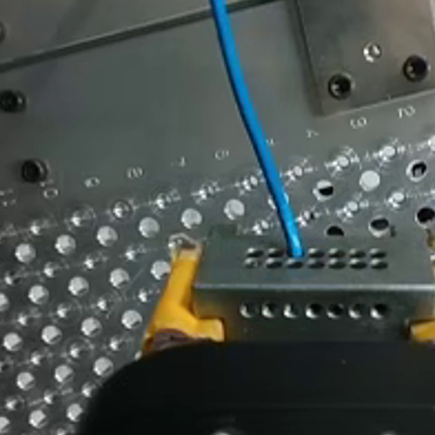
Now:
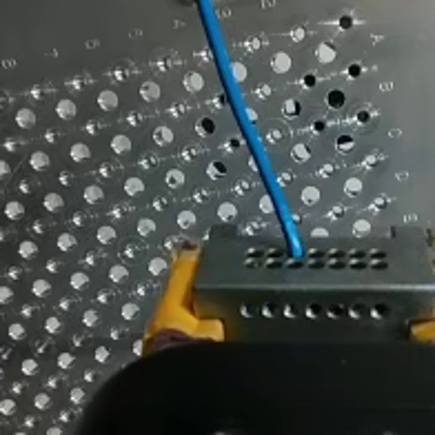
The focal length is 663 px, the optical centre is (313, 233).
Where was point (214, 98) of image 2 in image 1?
[344, 207]
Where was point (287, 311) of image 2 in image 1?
moved
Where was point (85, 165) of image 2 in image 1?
hidden
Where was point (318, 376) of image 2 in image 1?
on the gripper
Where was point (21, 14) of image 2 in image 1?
[149, 124]
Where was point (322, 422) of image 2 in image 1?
on the gripper
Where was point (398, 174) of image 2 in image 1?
out of view
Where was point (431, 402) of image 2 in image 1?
on the gripper
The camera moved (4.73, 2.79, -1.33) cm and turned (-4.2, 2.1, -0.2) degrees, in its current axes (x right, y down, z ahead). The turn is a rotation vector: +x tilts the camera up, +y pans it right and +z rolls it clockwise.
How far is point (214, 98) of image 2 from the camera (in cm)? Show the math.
In image 1: (344, 207)
Lens distortion: small
Corrected for the turn = (344, 207) rotated by (4.2, -2.1, 0.2) degrees = (320, 158)
Shift in x = 320 − 214 = 106 px
Pixels from centre = 320 − 313 = 7 px
Depth = (focal length × move right − pixels from centre × move ahead) / shift = (663 × 4.73 − 7 × (-1.33)) / 106 = (3135.99 − (-9.31)) / 106 = 3145.3 / 106 = 29.7 cm
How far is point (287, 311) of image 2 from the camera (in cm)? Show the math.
In image 1: it moved, so can't triangulate
Estimated depth ≈ 11.7 cm
